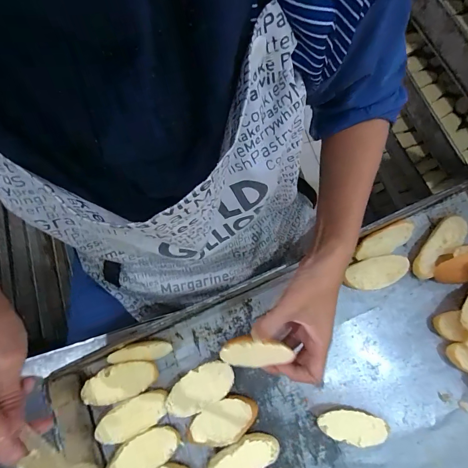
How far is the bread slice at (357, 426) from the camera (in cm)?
35.6
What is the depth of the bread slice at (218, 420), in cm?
35.7
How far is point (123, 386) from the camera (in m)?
0.367
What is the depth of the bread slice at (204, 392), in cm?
36.9
